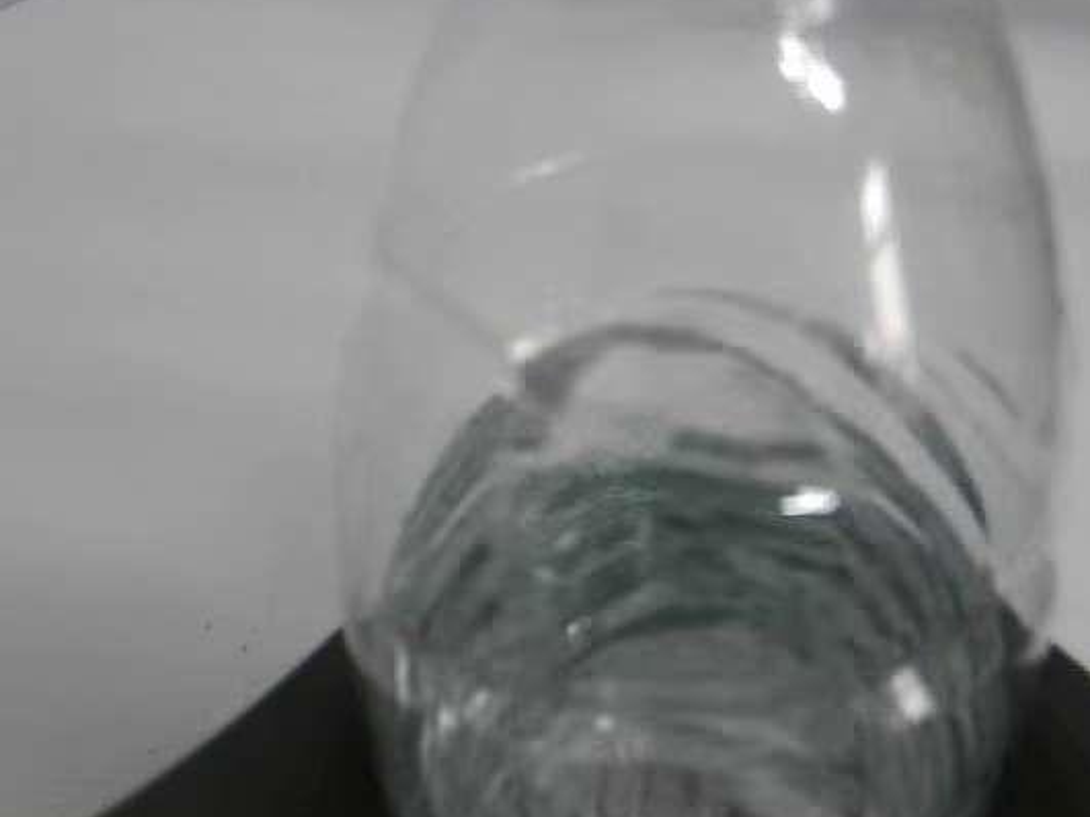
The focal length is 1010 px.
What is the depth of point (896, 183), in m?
0.39
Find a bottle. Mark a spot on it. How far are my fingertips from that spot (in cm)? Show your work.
Where the fingertips would meet: pixel (679, 644), depth ≈ 12.0 cm
Bottle: pixel (705, 378), depth ≈ 28.2 cm
Forward = object depth - fingertip depth = 28.2 - 12.0 = 16.2 cm
Right of the fingertips ≈ 1.1 cm
Down from the fingertips ≈ -2.6 cm
Distance = √(forward² + right² + down²) = √(16.2² + 1.1² + (-2.6)²) = 16.4 cm
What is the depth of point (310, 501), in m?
0.24
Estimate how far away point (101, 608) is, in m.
0.21
